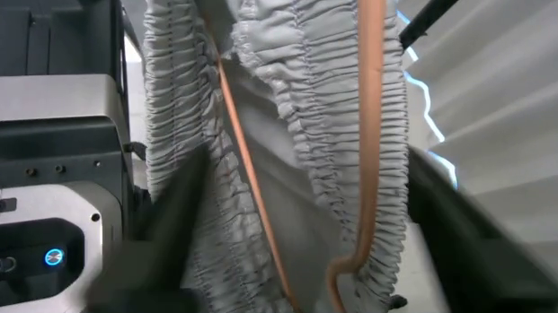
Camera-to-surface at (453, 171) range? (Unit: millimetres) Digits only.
1280

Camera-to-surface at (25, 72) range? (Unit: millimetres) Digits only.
295

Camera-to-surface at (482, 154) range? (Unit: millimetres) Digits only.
1156

